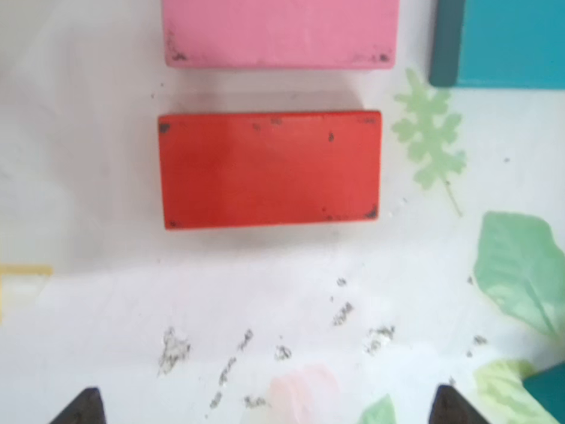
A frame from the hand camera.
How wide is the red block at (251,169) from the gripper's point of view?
Approximately 1.1 in.
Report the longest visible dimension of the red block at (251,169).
Approximately 2.4 in.
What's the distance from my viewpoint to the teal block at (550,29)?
Approximately 4.2 in.
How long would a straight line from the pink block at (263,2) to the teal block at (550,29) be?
Approximately 3.0 in.
